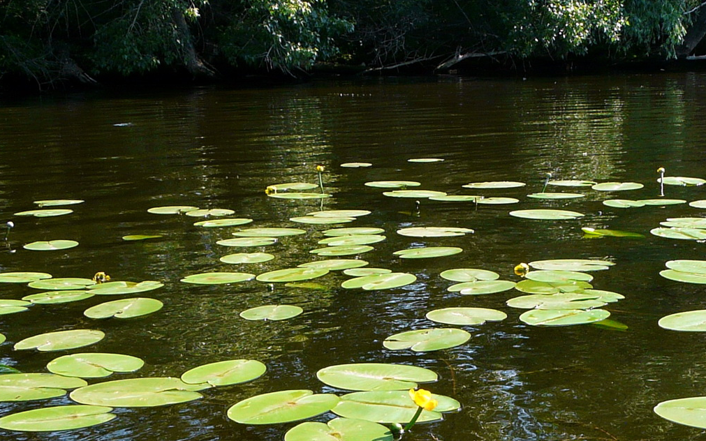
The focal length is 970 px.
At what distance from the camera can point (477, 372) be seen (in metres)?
2.79

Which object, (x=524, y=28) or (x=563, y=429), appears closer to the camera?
(x=563, y=429)

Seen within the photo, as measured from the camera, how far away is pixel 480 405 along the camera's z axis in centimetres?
255

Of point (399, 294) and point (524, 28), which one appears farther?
point (524, 28)

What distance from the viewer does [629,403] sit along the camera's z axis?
2490 mm

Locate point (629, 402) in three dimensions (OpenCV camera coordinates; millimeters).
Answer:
(732, 483, 2498)

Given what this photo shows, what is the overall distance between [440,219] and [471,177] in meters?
1.56

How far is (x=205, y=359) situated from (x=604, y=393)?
1.21m

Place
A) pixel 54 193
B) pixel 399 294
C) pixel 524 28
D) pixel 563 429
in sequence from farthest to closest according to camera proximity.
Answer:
pixel 524 28 > pixel 54 193 > pixel 399 294 > pixel 563 429

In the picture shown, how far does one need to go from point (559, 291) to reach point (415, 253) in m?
0.86

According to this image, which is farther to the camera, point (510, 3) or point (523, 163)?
point (510, 3)

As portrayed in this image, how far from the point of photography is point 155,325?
3384 millimetres

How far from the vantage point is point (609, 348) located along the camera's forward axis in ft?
9.60

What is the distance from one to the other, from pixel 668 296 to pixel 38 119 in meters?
10.1

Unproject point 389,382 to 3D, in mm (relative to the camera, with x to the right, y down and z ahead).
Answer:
(102, 448, 2672)

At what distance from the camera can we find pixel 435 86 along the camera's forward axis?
653 inches

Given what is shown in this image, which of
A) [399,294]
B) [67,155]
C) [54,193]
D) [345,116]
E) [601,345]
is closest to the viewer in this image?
[601,345]

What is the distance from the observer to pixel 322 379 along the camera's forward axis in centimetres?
268

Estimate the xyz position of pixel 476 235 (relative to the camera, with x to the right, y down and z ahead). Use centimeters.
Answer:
(59, 7, 460)

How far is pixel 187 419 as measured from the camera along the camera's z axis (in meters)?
2.57

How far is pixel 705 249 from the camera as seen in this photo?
13.5 feet

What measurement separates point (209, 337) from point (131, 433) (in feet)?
2.50

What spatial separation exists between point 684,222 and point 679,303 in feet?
4.28
